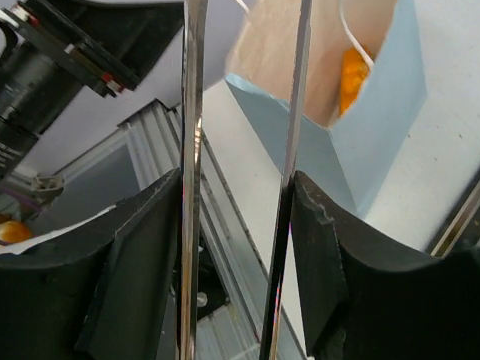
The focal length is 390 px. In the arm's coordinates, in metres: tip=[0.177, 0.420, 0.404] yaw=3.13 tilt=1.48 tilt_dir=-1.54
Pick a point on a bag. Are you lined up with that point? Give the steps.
Bag: at (383, 111)
Where the gripper would land if lowered straight down: (379, 324)
Gap right in the image ≈ 0.055 m
Gap up in the image ≈ 0.161 m
Image right, in the arm's axes = (cos(yaw), sin(yaw)) = (cos(3.13), sin(3.13)) = (-1.000, 0.012)
Image up, in the arm's axes = (-sin(yaw), cos(yaw)) = (-0.012, -1.000)
Move = gap right · image right + gap up · image up = 0.055 · (-1.000, 0.012) + 0.161 · (-0.012, -1.000) = (-0.057, -0.160) m
Goal = tip + move = (0.177, 0.420) + (-0.057, -0.160) = (0.120, 0.260) m
Length of the move = √((-0.057)² + (-0.160)²) = 0.170 m
Lined up (within 0.02 m)? 0.170 ≥ 0.02, so no
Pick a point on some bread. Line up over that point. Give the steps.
Bread: at (351, 79)
Where the gripper would land if lowered straight down: (379, 324)
Gap right in the image ≈ 0.029 m (measured parallel to the ground, though from here the point appears left of the landing spot)
Gap up in the image ≈ 0.223 m
Image right, in the arm's axes = (cos(yaw), sin(yaw)) = (cos(3.13), sin(3.13)) = (-1.000, 0.012)
Image up, in the arm's axes = (-sin(yaw), cos(yaw)) = (-0.012, -1.000)
Move = gap right · image right + gap up · image up = 0.029 · (-1.000, 0.012) + 0.223 · (-0.012, -1.000) = (-0.032, -0.223) m
Goal = tip + move = (0.177, 0.420) + (-0.032, -0.223) = (0.145, 0.197) m
Length of the move = √((-0.032)² + (-0.223)²) = 0.225 m
Lined up before moving (within 0.02 m)? 0.225 ≥ 0.02, so no
